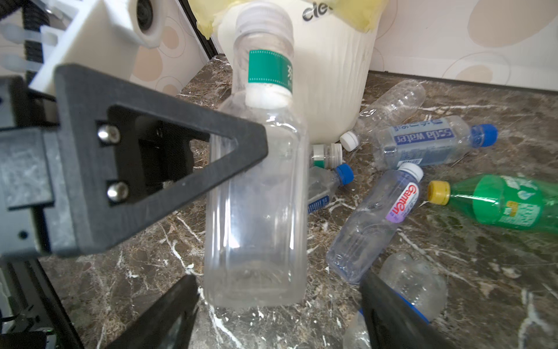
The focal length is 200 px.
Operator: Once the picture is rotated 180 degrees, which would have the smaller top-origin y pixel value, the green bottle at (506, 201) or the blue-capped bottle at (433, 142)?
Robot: The green bottle
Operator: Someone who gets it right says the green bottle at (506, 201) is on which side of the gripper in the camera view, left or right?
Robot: Right
